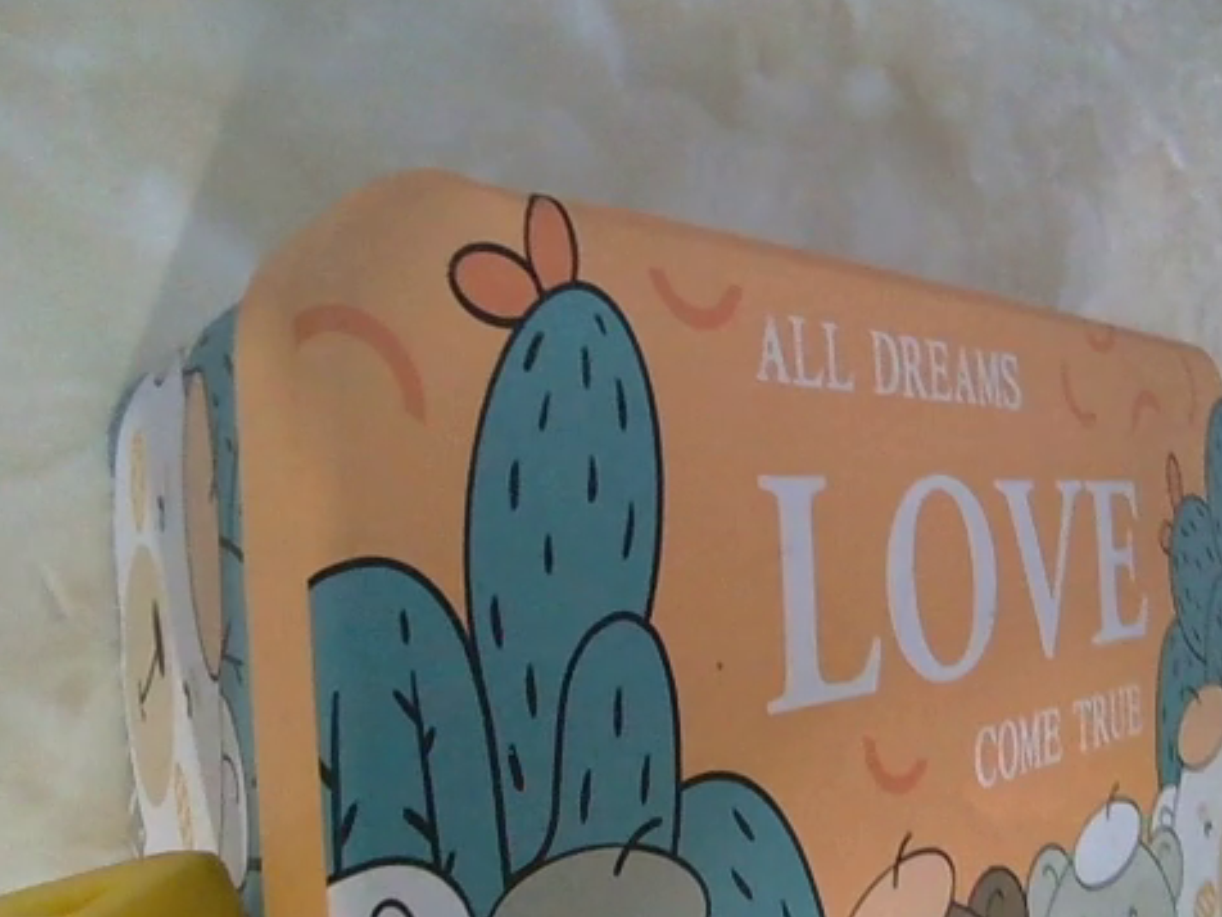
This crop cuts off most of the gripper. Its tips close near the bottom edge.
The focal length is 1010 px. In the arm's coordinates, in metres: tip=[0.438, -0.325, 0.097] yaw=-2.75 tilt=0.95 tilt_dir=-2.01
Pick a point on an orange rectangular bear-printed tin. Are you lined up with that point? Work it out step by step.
Orange rectangular bear-printed tin: at (686, 651)
Where the gripper would land if lowered straight down: (732, 911)
Gap right in the picture: about -0.007 m
Gap up in the picture: about 0.023 m
Picture right, in the arm's axes = (cos(yaw), sin(yaw)) = (cos(-2.75), sin(-2.75)) = (-0.924, -0.382)
Picture up, in the arm's axes = (-sin(yaw), cos(yaw)) = (0.382, -0.924)
Move = gap right * picture right + gap up * picture up = -0.007 * (-0.924, -0.382) + 0.023 * (0.382, -0.924) = (0.015, -0.019) m
New position = tip + move = (0.438, -0.325) + (0.015, -0.019) = (0.453, -0.344) m
Length of the move = sqrt(0.015^2 + (-0.019)^2) = 0.024 m
Lined up (within 0.02 m)? 0.024 >= 0.02, so no
